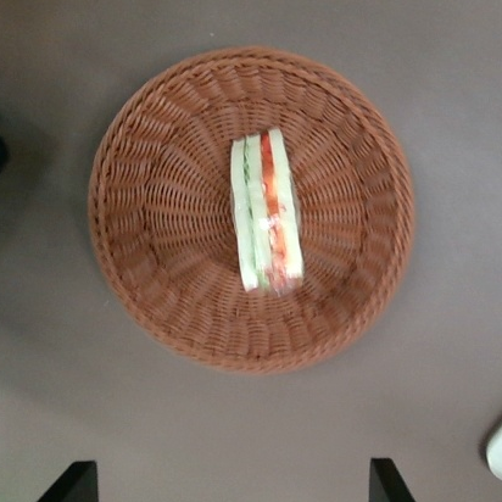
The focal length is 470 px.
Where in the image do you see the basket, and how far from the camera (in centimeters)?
[152, 261], 47.7 centimetres
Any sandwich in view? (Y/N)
Y
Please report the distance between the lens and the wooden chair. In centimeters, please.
I don't see any wooden chair in this image.
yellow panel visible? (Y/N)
N
